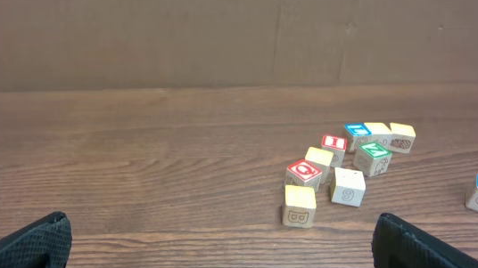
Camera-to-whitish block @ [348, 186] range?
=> 31.3 cm
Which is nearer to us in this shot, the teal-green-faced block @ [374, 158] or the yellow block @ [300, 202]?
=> The yellow block
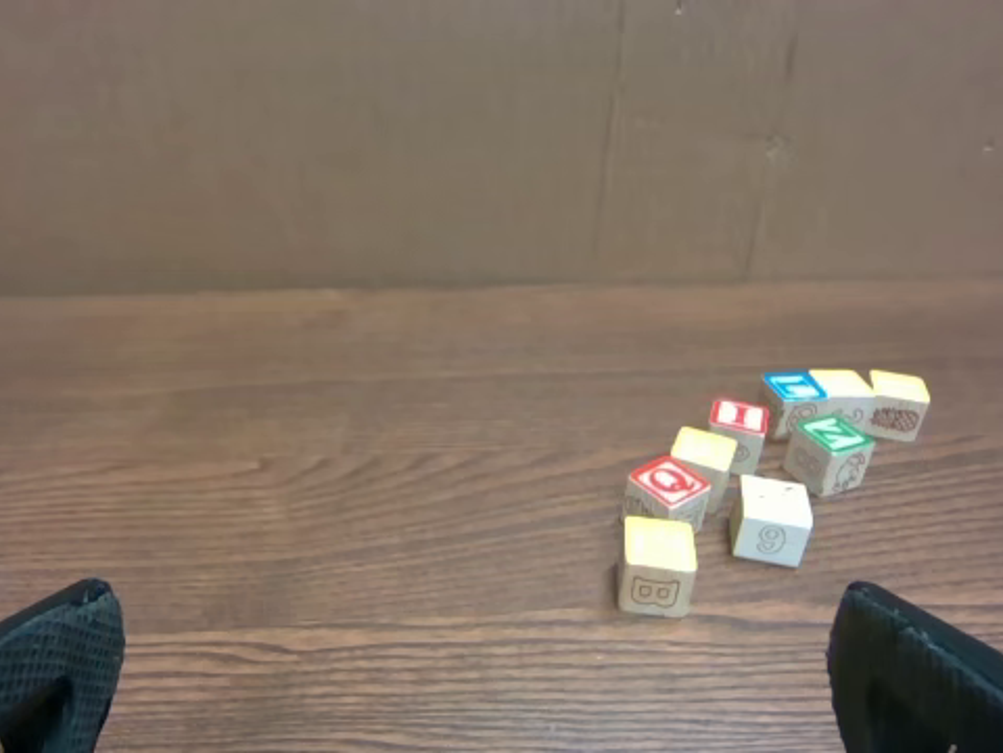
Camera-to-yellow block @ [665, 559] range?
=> 29.0 cm
